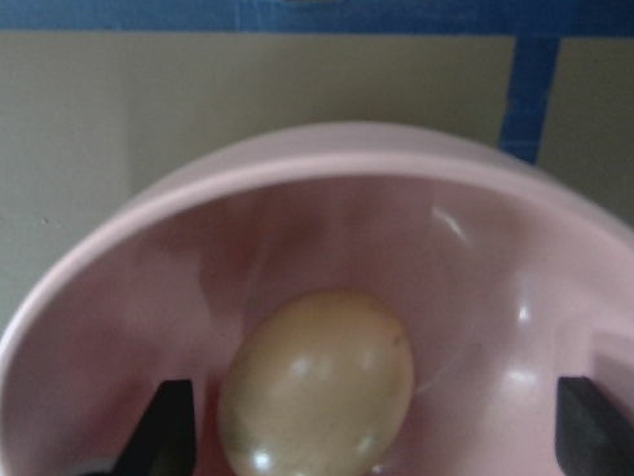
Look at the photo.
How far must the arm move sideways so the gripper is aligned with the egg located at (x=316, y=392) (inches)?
0.6in left
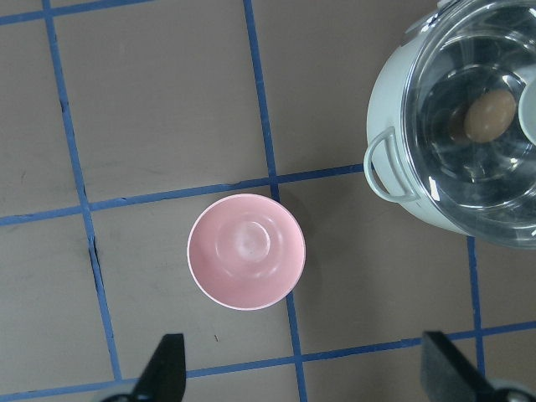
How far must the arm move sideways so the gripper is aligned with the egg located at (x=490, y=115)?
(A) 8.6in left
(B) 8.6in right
(B) 8.6in right
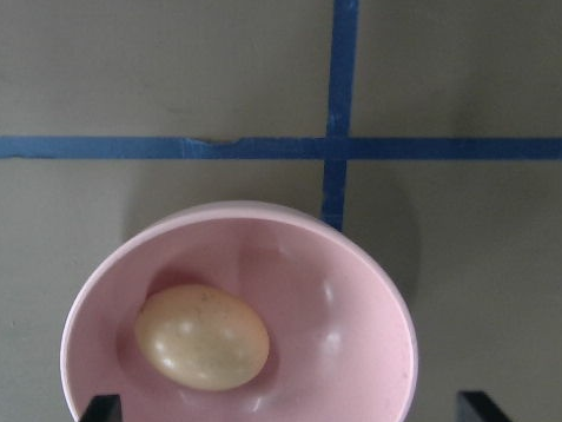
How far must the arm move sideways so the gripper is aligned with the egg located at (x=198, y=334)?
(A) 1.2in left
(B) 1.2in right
(A) 1.2in left
